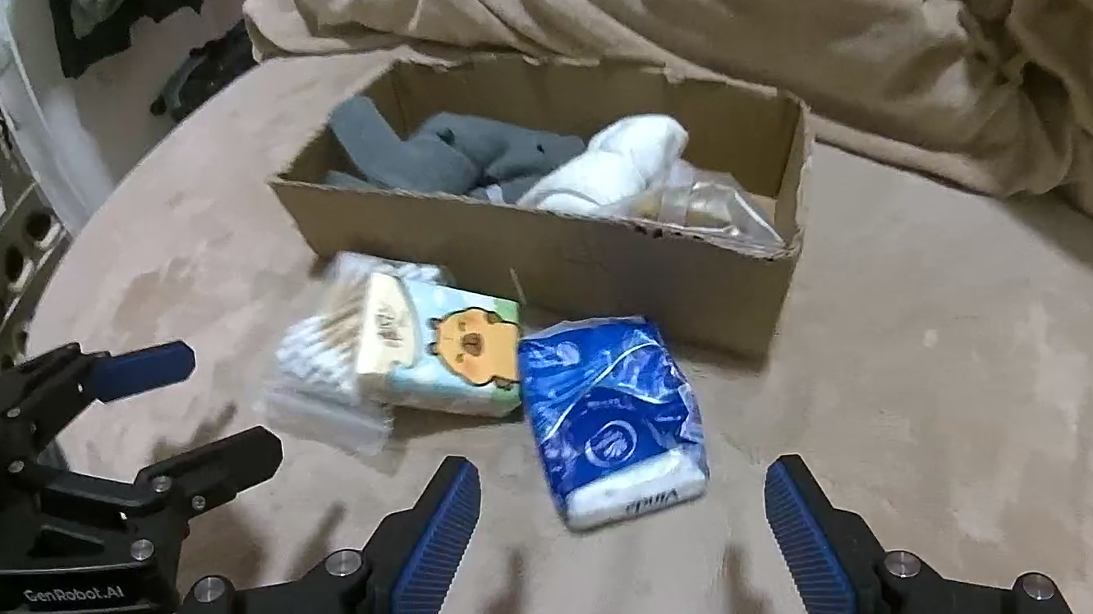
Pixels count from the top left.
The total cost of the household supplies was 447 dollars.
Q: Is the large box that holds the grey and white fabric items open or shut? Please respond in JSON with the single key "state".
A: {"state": "open"}
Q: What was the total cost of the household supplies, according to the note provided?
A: 447 dollars
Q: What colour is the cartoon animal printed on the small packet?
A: Orange
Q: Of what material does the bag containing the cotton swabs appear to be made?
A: The bag appears to be made of clear plastic.
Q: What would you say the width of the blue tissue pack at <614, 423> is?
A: Edge to edge, the blue tissue pack at <614, 423> spans 0.060m.
